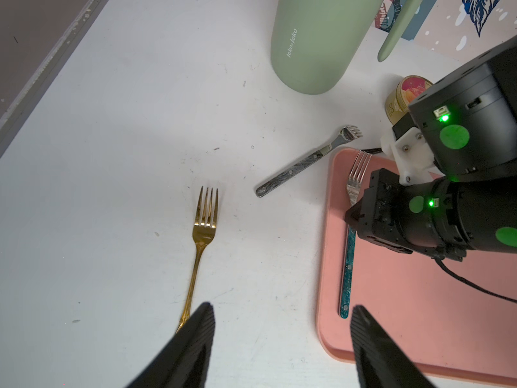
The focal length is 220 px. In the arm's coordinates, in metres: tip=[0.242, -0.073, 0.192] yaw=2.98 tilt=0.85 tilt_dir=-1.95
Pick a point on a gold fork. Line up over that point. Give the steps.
Gold fork: at (203, 231)
Spot straight below the gripper: (248, 290)
Offset right in the picture ≈ -0.058 m
Offset up in the picture ≈ 0.063 m
Picture right, in the arm's axes = (cos(yaw), sin(yaw)) = (cos(2.98), sin(2.98)) = (-0.987, 0.161)
Picture up, in the arm's axes = (-sin(yaw), cos(yaw)) = (-0.161, -0.987)
Move = offset right * picture right + offset up * picture up = -0.058 * (-0.987, 0.161) + 0.063 * (-0.161, -0.987) = (0.047, -0.072) m
Target = tip + move = (0.242, -0.073) + (0.047, -0.072) = (0.289, -0.145) m
Length of the move = sqrt(0.047^2 + (-0.072)^2) = 0.086 m
Lined up before the move (within 0.02 m)? 0.086 >= 0.02, so no
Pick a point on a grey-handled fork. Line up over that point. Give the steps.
Grey-handled fork: at (293, 173)
Spot straight below the gripper: (248, 290)
Offset right in the picture ≈ 0.056 m
Offset up in the picture ≈ 0.143 m
Picture right, in the arm's axes = (cos(yaw), sin(yaw)) = (cos(2.98), sin(2.98)) = (-0.987, 0.161)
Picture up, in the arm's axes = (-sin(yaw), cos(yaw)) = (-0.161, -0.987)
Move = offset right * picture right + offset up * picture up = 0.056 * (-0.987, 0.161) + 0.143 * (-0.161, -0.987) = (-0.078, -0.132) m
Target = tip + move = (0.242, -0.073) + (-0.078, -0.132) = (0.164, -0.205) m
Length of the move = sqrt((-0.078)^2 + (-0.132)^2) = 0.153 m
Lined up before the move (within 0.02 m)? 0.153 >= 0.02, so no
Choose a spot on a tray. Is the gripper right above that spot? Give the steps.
Tray: at (431, 303)
Spot straight below the gripper: (248, 290)
Offset right in the picture ≈ 0.255 m
Offset up in the picture ≈ -0.019 m
Picture right, in the arm's axes = (cos(yaw), sin(yaw)) = (cos(2.98), sin(2.98)) = (-0.987, 0.161)
Picture up, in the arm's axes = (-sin(yaw), cos(yaw)) = (-0.161, -0.987)
Move = offset right * picture right + offset up * picture up = 0.255 * (-0.987, 0.161) + (-0.019) * (-0.161, -0.987) = (-0.249, 0.060) m
Target = tip + move = (0.242, -0.073) + (-0.249, 0.060) = (-0.007, -0.013) m
Length of the move = sqrt((-0.249)^2 + 0.060^2) = 0.256 m
Lined up (within 0.02 m)? 0.256 >= 0.02, so no
